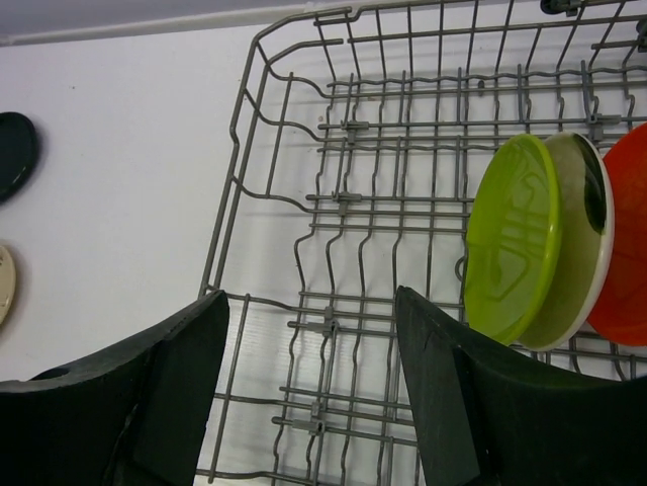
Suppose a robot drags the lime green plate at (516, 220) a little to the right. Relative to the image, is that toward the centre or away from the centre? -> away from the centre
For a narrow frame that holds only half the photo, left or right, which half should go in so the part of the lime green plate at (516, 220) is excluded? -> left
